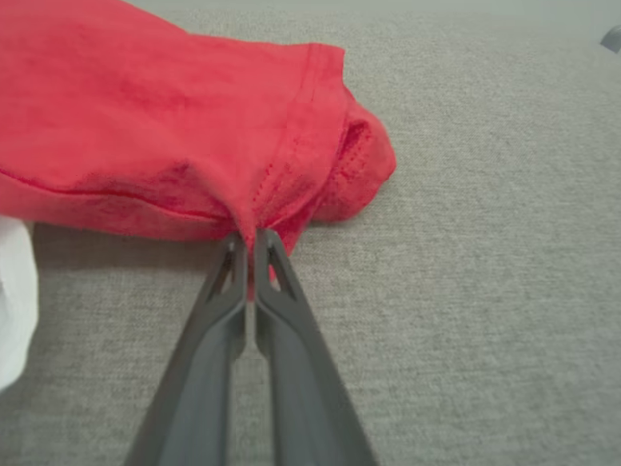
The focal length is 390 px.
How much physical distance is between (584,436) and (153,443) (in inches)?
4.68

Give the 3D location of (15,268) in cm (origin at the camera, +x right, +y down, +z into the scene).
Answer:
(-7.8, 1.0, 9.3)

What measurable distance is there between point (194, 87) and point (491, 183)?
0.129m

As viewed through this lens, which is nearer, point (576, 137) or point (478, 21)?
point (576, 137)

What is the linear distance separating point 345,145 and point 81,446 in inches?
4.60

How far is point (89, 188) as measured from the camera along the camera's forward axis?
0.093 m

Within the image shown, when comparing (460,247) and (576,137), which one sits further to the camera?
(576,137)

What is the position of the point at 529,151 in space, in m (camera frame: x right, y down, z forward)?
(0.101, -0.039, 0.203)

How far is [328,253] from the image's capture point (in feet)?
0.459

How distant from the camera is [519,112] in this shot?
0.742ft

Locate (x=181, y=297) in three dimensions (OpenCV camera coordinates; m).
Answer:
(-0.039, 0.020, 0.118)

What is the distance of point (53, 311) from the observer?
0.106 m

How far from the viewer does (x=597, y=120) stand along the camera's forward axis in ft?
0.782

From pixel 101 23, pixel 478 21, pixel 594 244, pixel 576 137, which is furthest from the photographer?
pixel 478 21

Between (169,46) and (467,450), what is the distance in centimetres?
15.7

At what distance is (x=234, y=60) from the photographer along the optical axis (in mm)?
149

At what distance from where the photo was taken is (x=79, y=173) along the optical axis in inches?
3.62

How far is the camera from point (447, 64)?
255 mm

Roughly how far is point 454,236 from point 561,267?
3.8cm

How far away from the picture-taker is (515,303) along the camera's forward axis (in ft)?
0.469

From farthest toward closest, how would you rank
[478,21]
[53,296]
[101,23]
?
[478,21] → [101,23] → [53,296]

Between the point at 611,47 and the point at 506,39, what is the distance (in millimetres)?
640

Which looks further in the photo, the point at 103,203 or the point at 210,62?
the point at 210,62
